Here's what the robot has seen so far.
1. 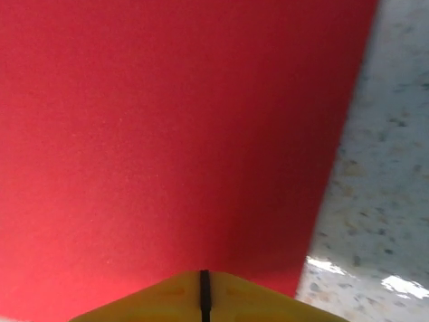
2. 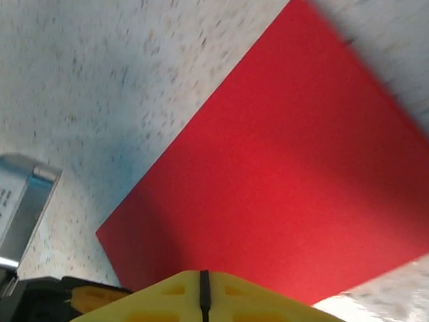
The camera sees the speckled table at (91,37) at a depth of 8.4 inches.
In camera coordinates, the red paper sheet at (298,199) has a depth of 5.4 inches.
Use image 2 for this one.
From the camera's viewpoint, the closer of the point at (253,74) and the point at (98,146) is the point at (253,74).
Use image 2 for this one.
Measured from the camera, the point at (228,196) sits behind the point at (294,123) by 1.0 inches.
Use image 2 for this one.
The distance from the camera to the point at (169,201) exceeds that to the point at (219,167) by 1.0 inches.
